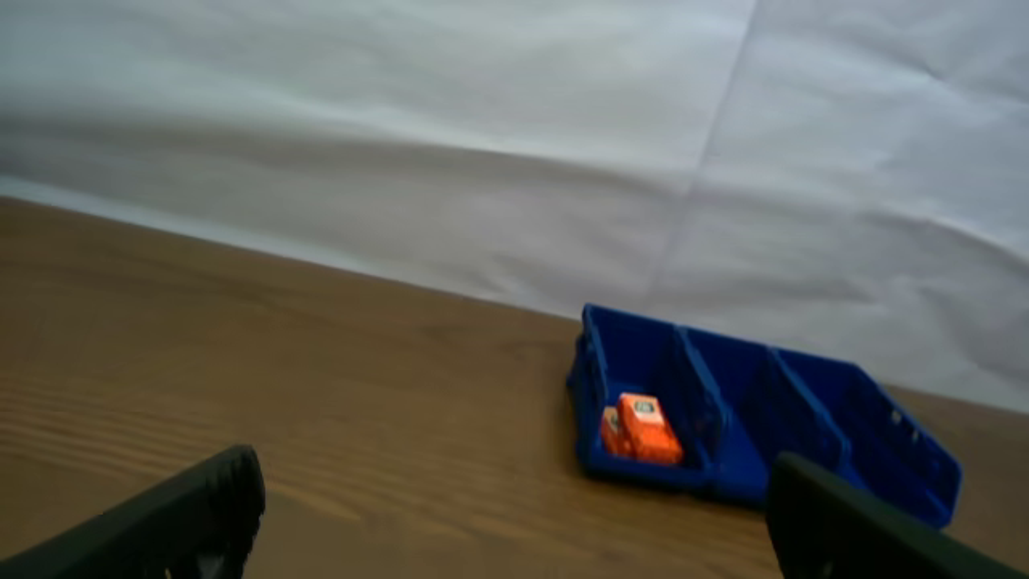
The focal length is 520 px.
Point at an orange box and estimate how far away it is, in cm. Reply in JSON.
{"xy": [645, 425], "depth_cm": 41.5}
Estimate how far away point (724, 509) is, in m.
0.416
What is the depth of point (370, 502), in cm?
34.8
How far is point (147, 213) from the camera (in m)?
0.617
